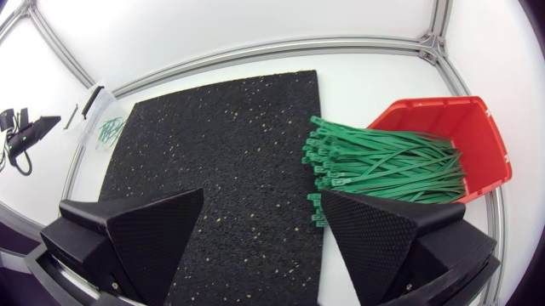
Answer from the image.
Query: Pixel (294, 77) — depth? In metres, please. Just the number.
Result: 0.408
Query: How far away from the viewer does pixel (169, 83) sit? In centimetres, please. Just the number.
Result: 57.6
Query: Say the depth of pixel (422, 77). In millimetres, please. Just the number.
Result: 335
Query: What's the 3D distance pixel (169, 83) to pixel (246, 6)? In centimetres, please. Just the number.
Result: 35.7
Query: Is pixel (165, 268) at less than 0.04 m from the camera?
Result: no
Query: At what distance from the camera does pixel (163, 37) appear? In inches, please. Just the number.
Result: 18.8
